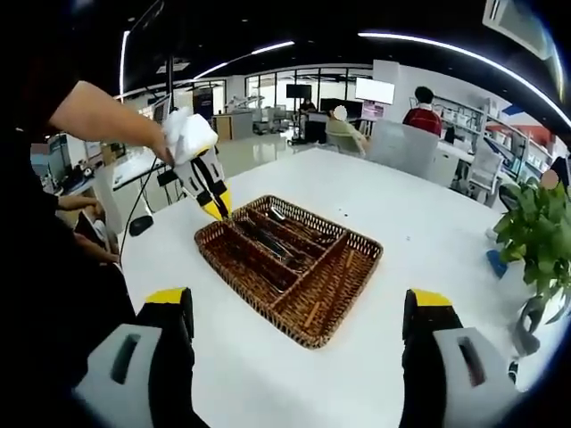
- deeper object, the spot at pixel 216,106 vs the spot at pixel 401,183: the spot at pixel 216,106
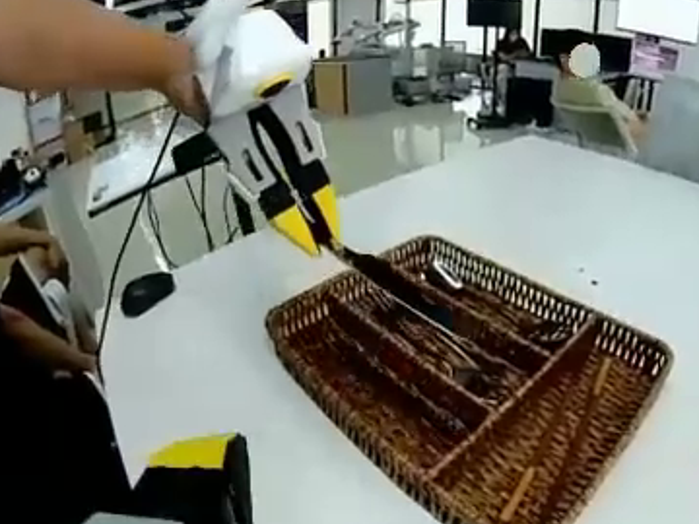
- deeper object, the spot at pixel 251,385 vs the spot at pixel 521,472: the spot at pixel 251,385
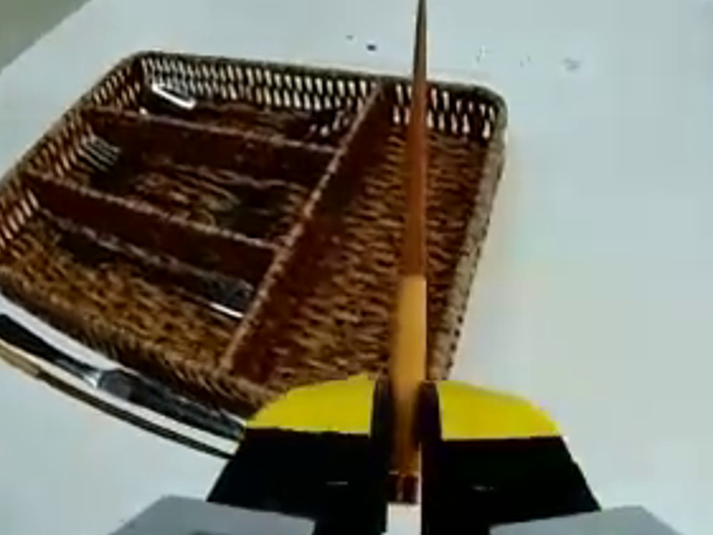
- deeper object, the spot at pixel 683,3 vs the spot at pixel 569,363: the spot at pixel 683,3
